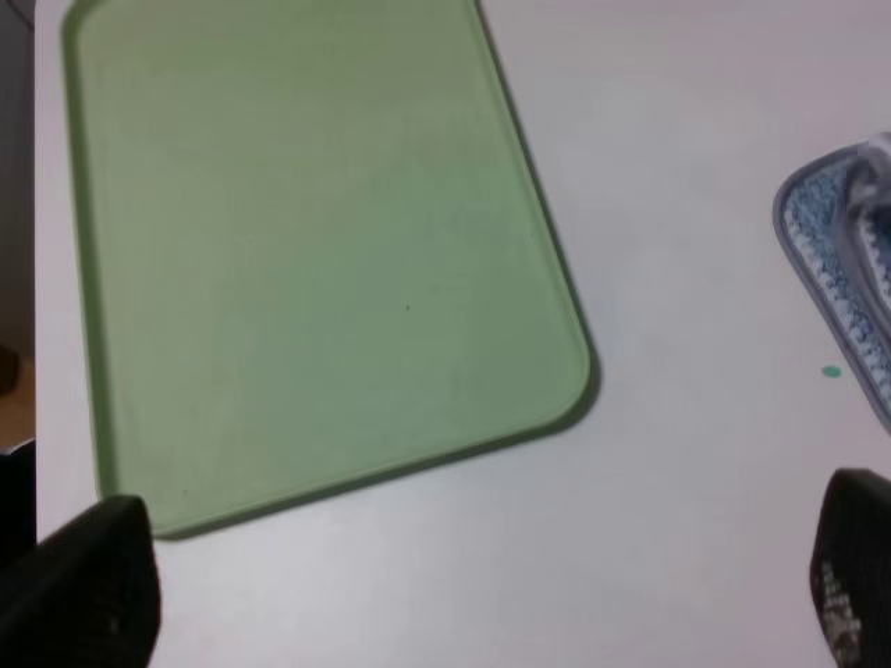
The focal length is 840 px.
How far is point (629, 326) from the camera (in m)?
0.44
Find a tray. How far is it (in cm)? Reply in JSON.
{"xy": [320, 251], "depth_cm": 48.7}
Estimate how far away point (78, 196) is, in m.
0.53
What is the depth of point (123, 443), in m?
0.47
